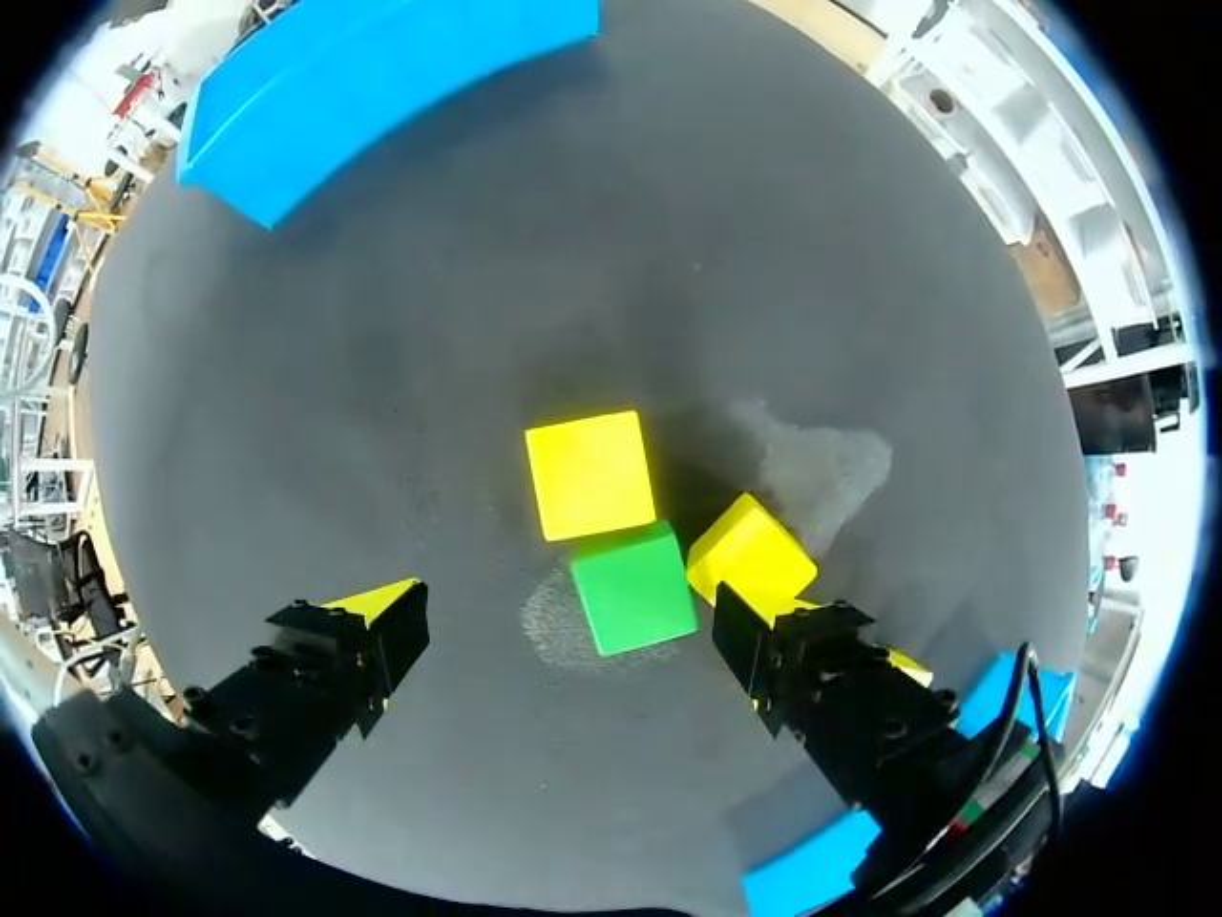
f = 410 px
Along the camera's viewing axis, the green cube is 9.8 cm out.
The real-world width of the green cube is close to 2.8 cm.
